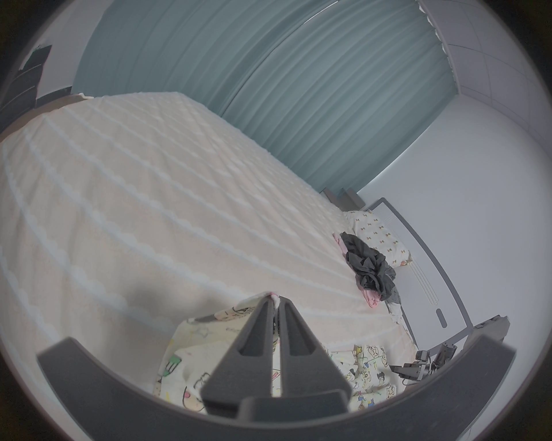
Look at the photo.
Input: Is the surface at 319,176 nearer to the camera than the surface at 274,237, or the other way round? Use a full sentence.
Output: Between the surface at 274,237 and the surface at 319,176, the one more in the foreground is the surface at 274,237.
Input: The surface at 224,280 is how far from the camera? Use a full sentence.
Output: The surface at 224,280 appears at a camera distance of 21.7 cm.
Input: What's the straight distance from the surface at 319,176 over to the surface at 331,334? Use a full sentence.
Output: The distance separating the surface at 319,176 and the surface at 331,334 is roughly 146.5 cm.
